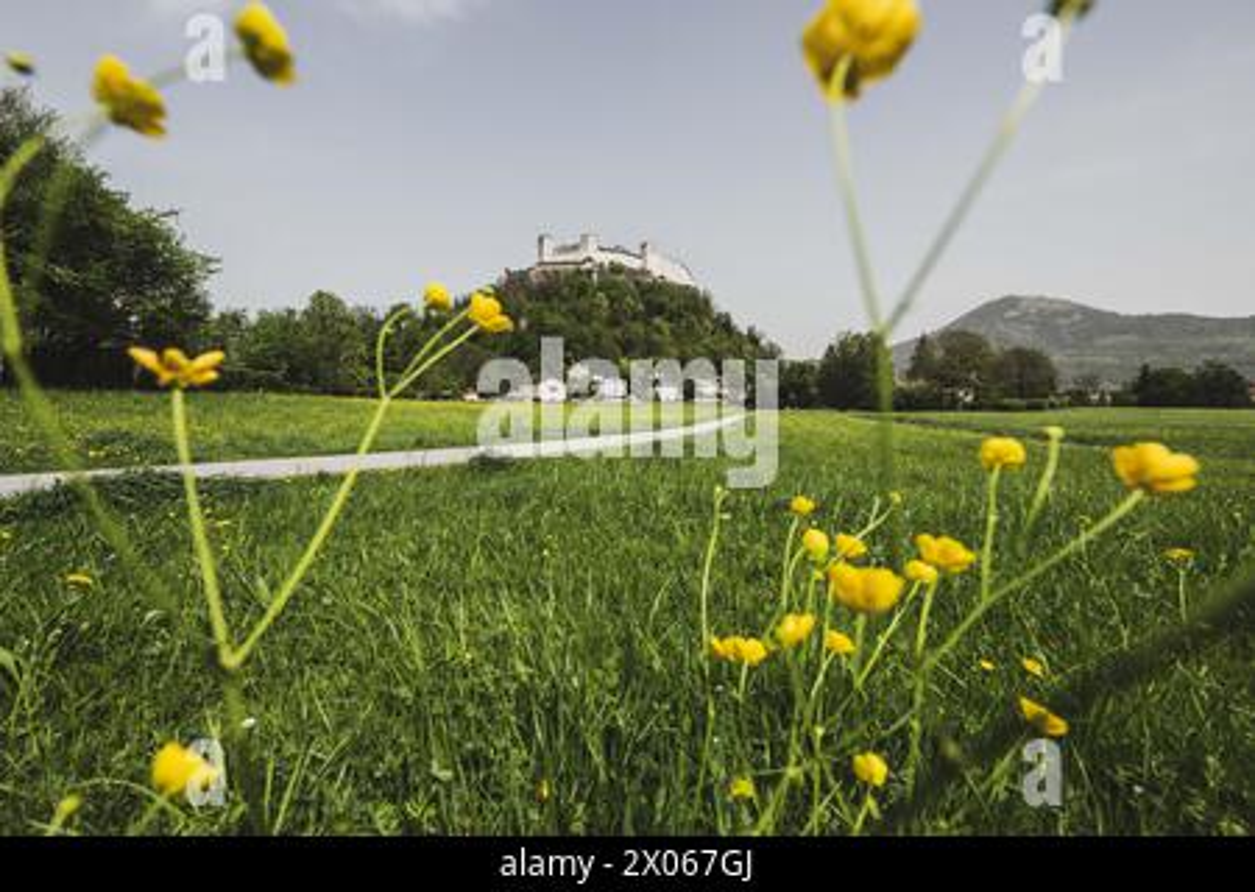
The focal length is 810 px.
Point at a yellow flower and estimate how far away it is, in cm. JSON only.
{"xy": [179, 366], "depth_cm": 23.0}
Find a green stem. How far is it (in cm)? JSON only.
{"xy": [199, 531], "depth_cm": 23.1}
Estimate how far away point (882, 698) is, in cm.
25.2
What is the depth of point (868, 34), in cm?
22.3
